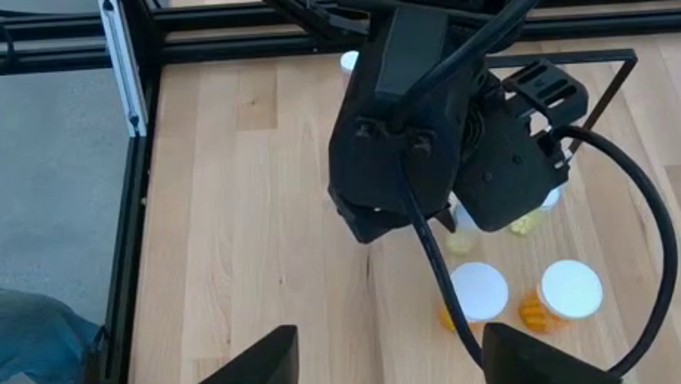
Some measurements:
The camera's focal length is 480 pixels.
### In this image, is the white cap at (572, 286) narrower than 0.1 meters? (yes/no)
yes

